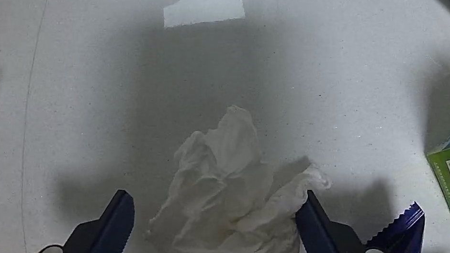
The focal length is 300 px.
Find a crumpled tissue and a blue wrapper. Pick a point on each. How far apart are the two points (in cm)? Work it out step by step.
Crumpled tissue: pixel (234, 194), depth ≈ 10.1 cm
Blue wrapper: pixel (402, 232), depth ≈ 9.9 cm
Offset across the image ≈ 7.4 cm
Depth offset = 10.1 − 9.9 = 0.2 cm
Distance = √(offset across the image² + depth offset²) = √(7.4² + 0.2²) = 7.4 cm
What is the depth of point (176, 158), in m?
0.14
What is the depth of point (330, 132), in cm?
14.0
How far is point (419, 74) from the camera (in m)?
0.15
